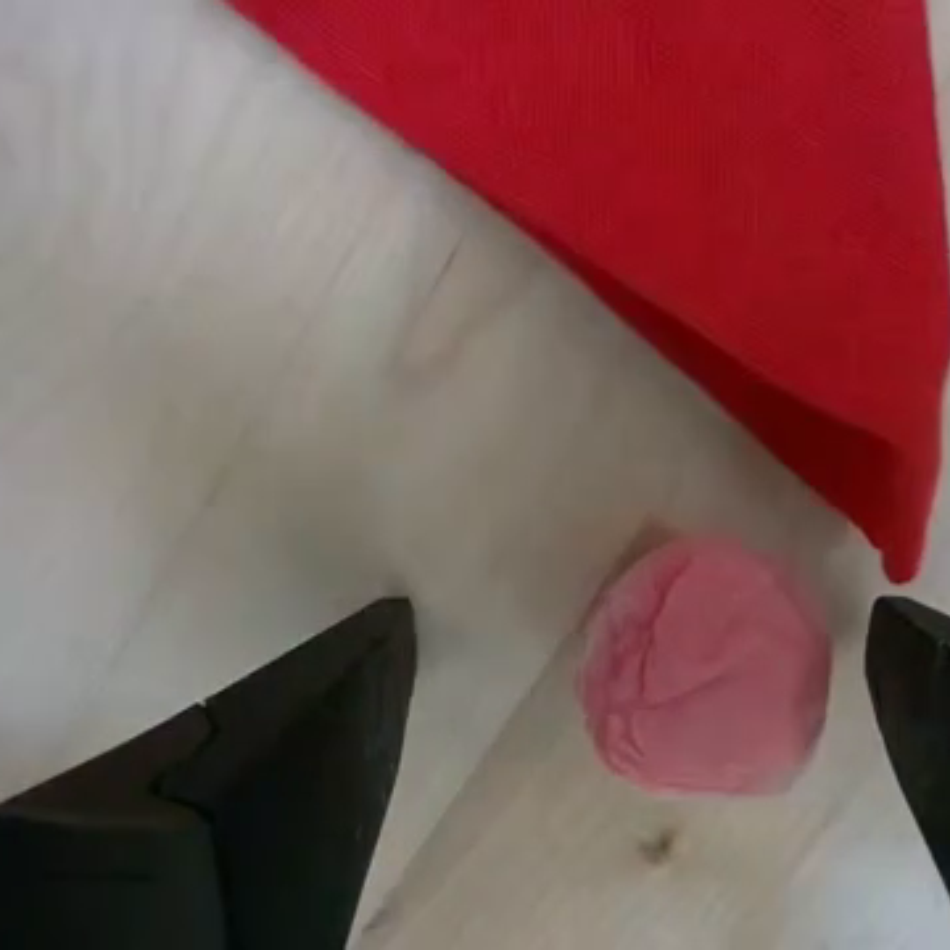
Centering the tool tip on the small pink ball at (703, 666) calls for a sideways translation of 0.8 centimeters to the right.
